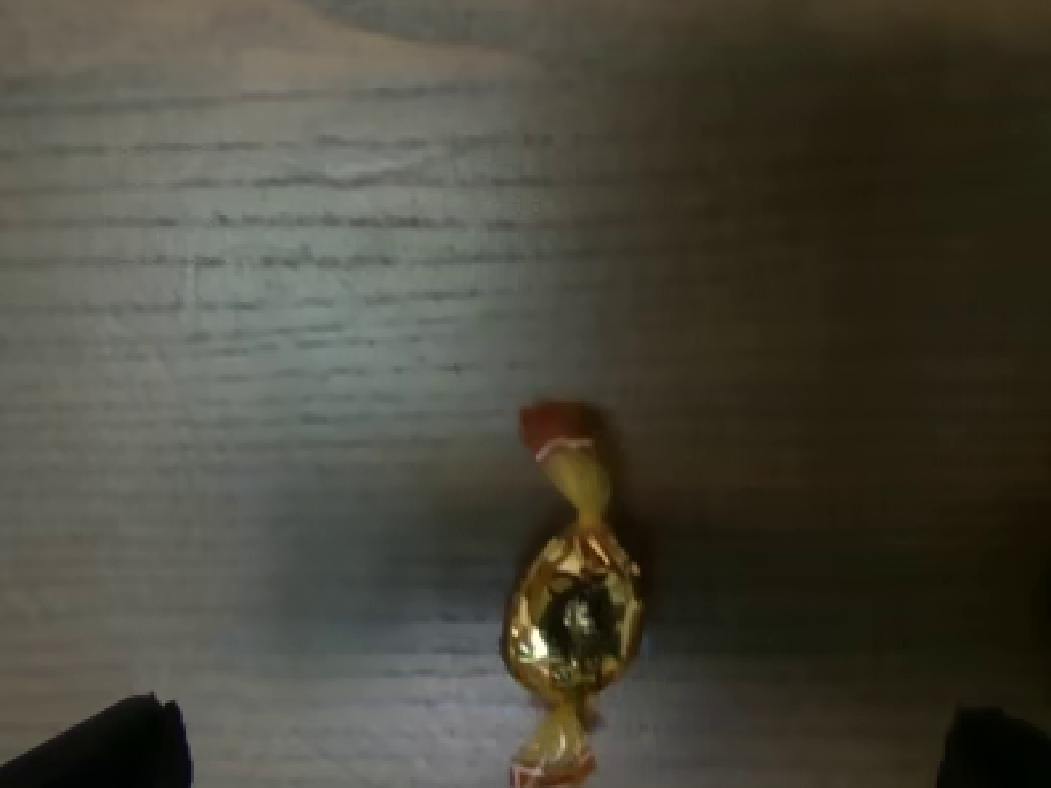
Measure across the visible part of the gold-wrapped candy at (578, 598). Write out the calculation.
Actual size ≈ 1.9 cm
Opposite edges: (513, 598), (640, 598)
Size in the image = 640 − 513 = 127 px
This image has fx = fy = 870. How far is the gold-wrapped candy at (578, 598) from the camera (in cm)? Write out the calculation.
Distance = focal length × actual size ÷ size in the image = 870 × 1.9 ÷ 127 = 13.0 cm
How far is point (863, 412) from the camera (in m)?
0.13
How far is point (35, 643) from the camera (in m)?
0.14
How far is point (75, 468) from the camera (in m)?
0.14
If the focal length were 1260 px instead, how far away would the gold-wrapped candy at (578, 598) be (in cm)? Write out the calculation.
Distance = focal length × actual size ÷ size in the image = 1260 × 1.9 ÷ 127 = 18.9 cm
